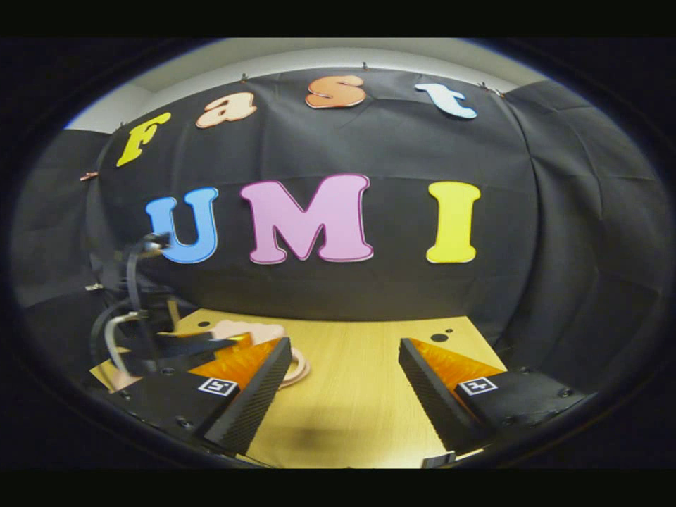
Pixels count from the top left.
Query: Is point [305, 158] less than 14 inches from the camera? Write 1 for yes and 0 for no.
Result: 0
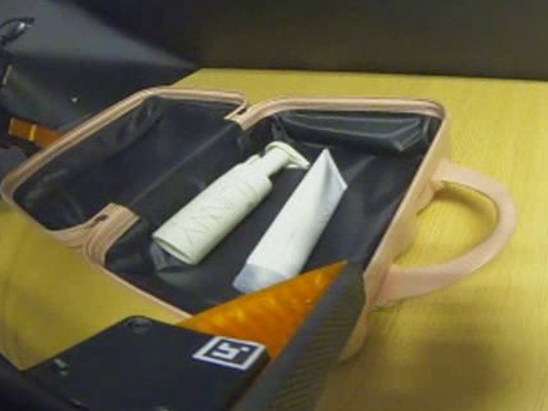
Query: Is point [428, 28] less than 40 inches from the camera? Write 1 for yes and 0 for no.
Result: 1
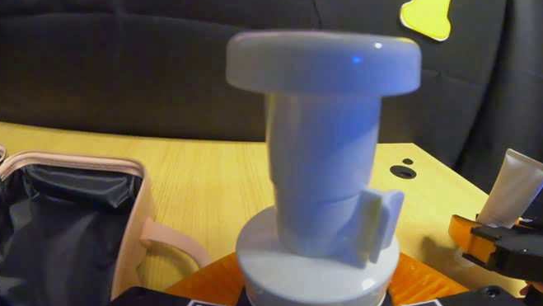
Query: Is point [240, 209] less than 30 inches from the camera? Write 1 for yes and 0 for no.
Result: 1
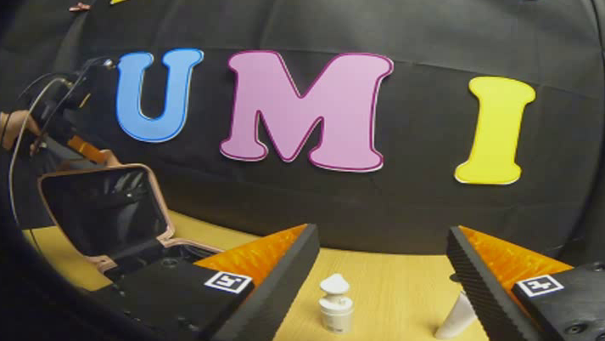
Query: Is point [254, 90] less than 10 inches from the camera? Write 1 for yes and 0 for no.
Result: 0
